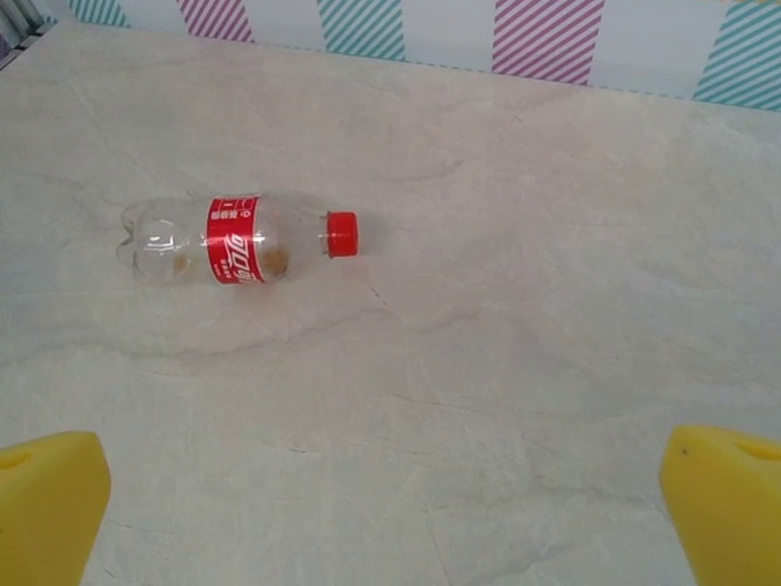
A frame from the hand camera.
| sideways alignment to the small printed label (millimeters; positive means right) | -94 |
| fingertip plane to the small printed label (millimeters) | 258 |
